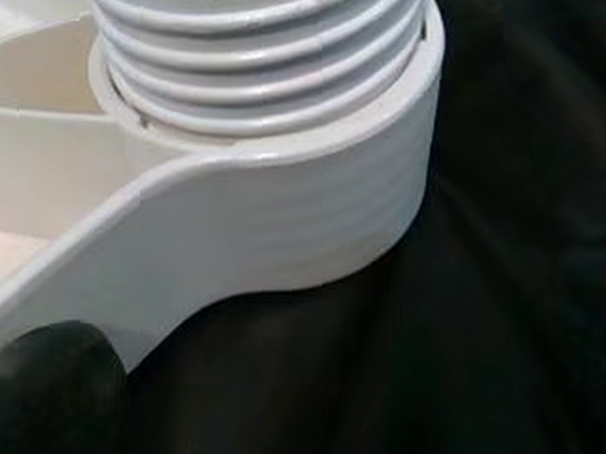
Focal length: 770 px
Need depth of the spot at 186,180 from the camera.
0.095 m
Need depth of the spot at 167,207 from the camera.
0.096 m
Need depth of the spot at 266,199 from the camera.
0.102 m
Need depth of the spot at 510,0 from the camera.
0.185 m
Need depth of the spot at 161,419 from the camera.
0.115 m
